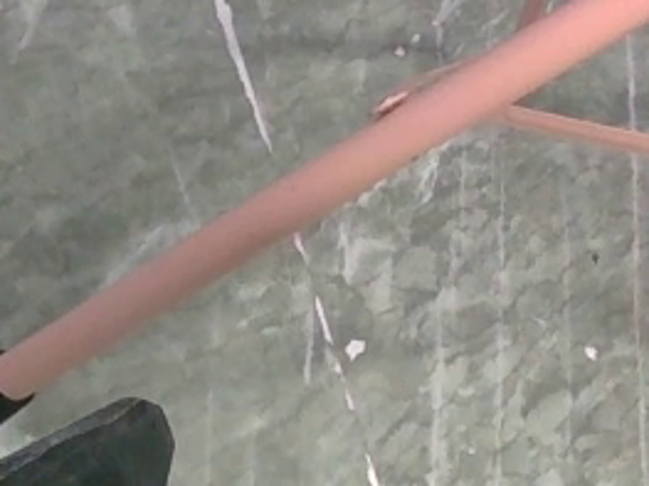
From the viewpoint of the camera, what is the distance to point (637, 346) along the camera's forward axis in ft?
1.473

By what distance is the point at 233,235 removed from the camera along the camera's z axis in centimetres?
26.9

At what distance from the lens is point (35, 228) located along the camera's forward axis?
0.343m

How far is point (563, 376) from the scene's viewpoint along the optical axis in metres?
0.425

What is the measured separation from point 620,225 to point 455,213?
0.291 ft

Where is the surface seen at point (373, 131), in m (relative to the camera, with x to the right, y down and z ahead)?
(0.012, -0.026, 0.251)

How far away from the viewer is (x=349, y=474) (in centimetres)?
37.1

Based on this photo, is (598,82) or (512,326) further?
(598,82)

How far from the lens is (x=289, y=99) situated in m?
0.397

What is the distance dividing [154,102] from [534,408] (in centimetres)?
18.3

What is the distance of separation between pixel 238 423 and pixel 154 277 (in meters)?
0.094

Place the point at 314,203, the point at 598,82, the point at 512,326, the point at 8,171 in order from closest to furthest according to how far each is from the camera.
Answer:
the point at 314,203 → the point at 8,171 → the point at 512,326 → the point at 598,82

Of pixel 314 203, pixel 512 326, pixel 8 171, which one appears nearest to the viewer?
pixel 314 203

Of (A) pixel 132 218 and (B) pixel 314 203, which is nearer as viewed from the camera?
(B) pixel 314 203

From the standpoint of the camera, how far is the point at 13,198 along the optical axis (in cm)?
34.2

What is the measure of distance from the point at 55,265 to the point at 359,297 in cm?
10.6

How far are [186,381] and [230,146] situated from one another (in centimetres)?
8.3

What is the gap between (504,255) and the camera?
42.6 cm

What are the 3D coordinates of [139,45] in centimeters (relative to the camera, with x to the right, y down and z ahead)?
(-6.0, -6.5, 37.4)

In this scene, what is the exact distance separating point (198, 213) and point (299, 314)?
0.049 metres

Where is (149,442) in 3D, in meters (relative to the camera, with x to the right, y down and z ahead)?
(-0.023, 0.027, 0.149)

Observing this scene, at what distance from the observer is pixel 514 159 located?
44.0 centimetres
